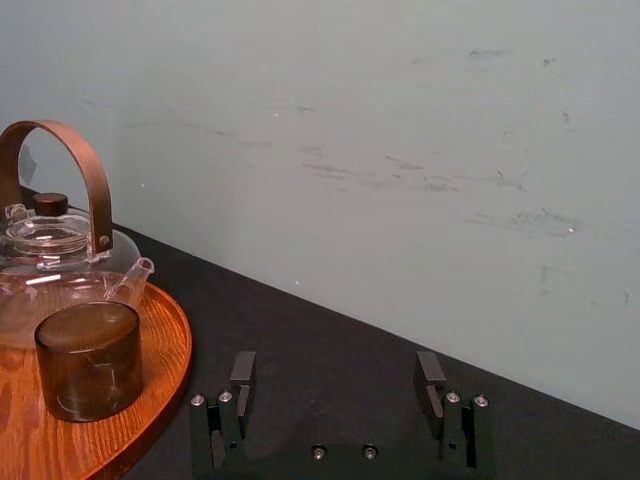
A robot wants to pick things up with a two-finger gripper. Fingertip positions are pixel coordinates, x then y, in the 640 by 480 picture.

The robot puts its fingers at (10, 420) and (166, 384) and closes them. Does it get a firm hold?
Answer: No

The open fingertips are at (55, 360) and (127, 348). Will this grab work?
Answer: No

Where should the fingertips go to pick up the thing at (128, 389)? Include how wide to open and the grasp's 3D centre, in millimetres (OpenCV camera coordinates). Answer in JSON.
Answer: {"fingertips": [[18, 374], [156, 348]], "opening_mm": 88, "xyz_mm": [-168, 84, 287]}

